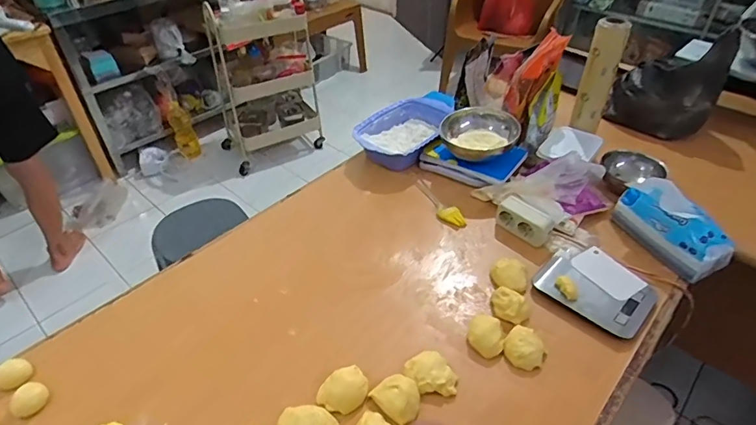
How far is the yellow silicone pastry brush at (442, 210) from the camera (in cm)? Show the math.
Edge pixels: (416, 185), (466, 224)
Actual size across the view ≈ 13.7 cm
Size in the image = sqrt((466 - 416)^2 + (224 - 185)^2) = 63 px
Focal length ≈ 460 px
Distance from the camera = focal length * actual size / size in the image = 460 * 13.7 / 63 = 100.0 cm
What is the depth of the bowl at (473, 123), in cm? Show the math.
Edge pixels: (439, 133), (521, 133)
Actual size across the view ≈ 18.7 cm
Size in the image = 521 - 439 = 82 px
Distance from the camera = focal length * actual size / size in the image = 460 * 18.7 / 82 = 104.9 cm
